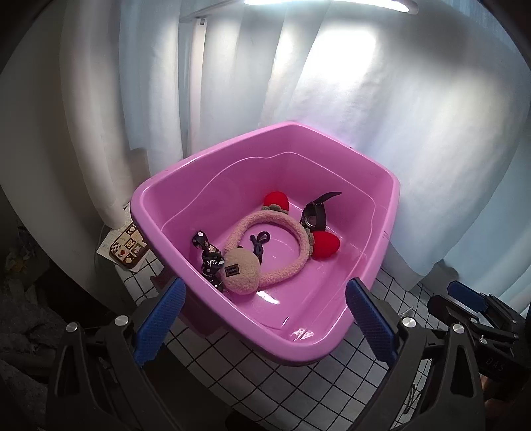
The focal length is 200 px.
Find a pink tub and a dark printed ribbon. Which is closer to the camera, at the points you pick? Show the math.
Pink tub: at (156, 212), depth ≈ 22.5 cm
Dark printed ribbon: at (209, 255), depth ≈ 31.4 cm
Depths: 22.5 < 31.4
Answer: pink tub
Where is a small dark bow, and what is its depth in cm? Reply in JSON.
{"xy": [259, 244], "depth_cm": 38.5}
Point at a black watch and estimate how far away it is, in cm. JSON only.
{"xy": [314, 217], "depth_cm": 42.2}
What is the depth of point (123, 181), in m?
0.379
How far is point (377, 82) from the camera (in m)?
0.245
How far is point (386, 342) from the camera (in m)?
0.061
